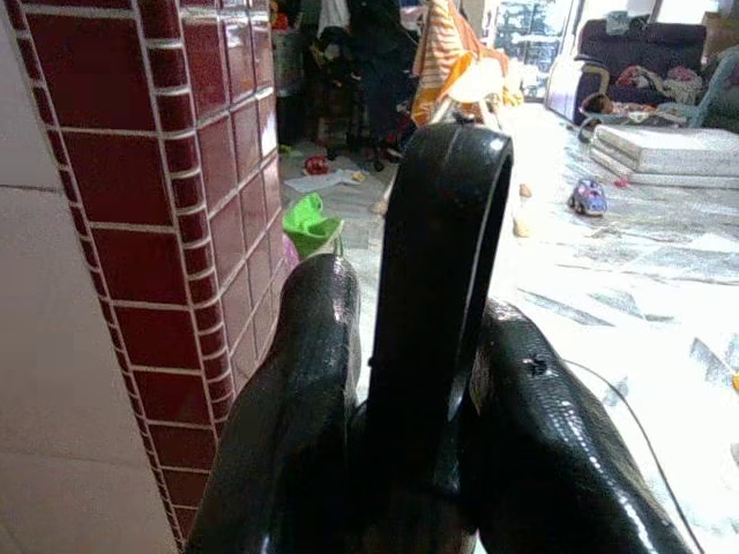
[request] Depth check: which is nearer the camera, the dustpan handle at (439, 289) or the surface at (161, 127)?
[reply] The closer one is the dustpan handle at (439, 289).
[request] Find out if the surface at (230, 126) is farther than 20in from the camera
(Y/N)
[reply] N
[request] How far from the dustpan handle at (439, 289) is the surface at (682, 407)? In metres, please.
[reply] About 1.317m.
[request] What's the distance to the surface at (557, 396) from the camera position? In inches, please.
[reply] About 2.3in from the camera.
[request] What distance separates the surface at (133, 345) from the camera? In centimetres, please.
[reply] I'd estimate 28.4cm.
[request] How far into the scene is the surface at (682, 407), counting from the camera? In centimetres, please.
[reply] Its depth is about 111.0cm.
